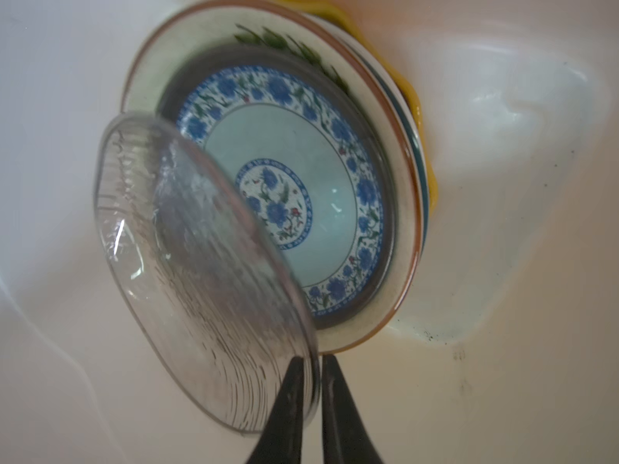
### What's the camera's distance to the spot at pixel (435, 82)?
approx. 14.1cm

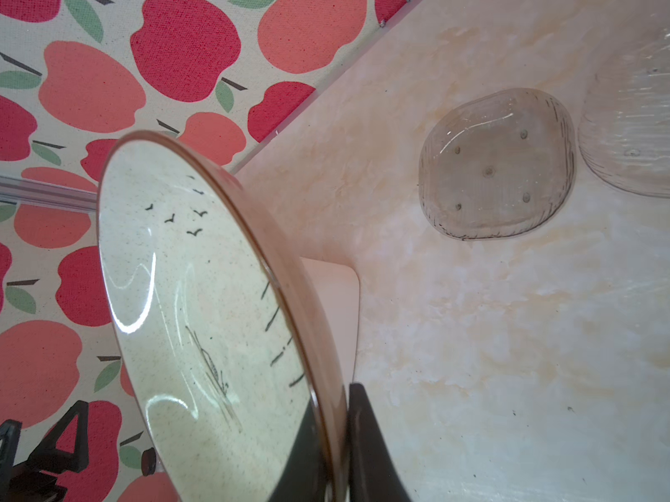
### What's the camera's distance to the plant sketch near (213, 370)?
approx. 16.0cm

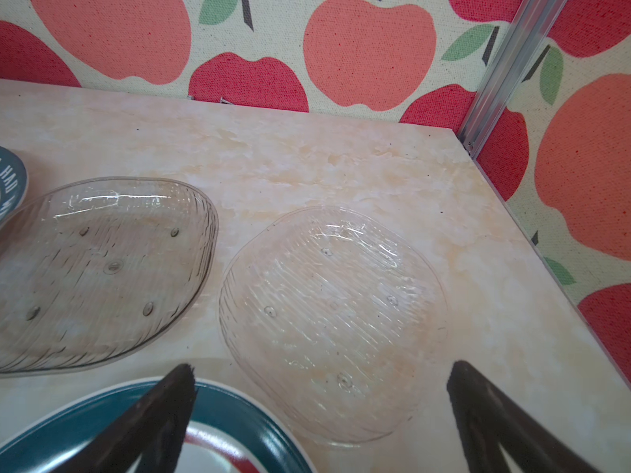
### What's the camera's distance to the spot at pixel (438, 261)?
approx. 23.9cm

